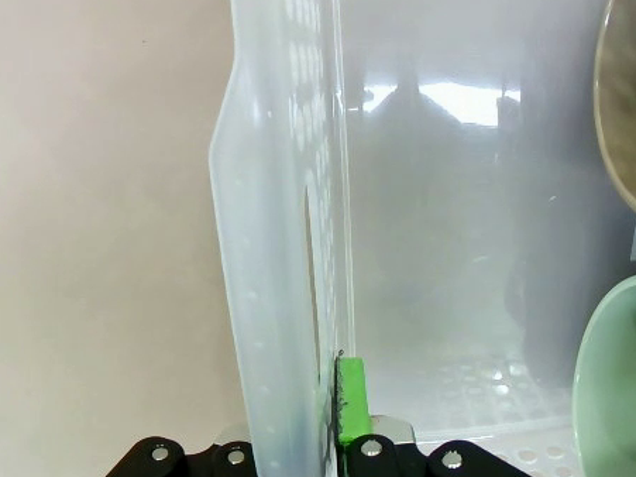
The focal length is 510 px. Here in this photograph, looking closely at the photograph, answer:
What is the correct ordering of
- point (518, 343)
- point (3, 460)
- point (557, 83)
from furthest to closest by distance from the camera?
point (3, 460) → point (518, 343) → point (557, 83)

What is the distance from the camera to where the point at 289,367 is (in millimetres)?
89

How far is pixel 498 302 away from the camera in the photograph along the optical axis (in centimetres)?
17.6

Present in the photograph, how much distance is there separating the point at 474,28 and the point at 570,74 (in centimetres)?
3.7

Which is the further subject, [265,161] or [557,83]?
[557,83]

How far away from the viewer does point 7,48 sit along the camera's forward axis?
16.1 centimetres

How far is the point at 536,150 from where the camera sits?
0.159 m

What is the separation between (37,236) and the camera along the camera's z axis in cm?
18.8

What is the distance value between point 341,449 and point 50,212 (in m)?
0.149

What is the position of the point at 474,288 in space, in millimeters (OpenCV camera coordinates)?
(56, 18, 175)

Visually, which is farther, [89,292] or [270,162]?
[89,292]

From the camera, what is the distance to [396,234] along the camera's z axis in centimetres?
17.2

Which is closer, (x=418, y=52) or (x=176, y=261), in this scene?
(x=418, y=52)

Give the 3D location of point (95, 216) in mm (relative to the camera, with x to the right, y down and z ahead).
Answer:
(-85, -8, 182)

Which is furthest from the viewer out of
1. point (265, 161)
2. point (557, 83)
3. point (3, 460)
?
point (3, 460)

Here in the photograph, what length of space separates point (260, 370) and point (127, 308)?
0.410 ft

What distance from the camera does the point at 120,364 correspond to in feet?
0.672

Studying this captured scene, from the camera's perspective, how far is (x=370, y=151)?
0.164m

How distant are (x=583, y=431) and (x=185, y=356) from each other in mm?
159

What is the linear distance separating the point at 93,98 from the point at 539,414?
214 millimetres

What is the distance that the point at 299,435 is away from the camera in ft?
0.304

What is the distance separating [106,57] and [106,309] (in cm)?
10.0

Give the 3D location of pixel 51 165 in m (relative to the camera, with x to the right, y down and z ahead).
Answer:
(-0.102, -0.028, 0.176)
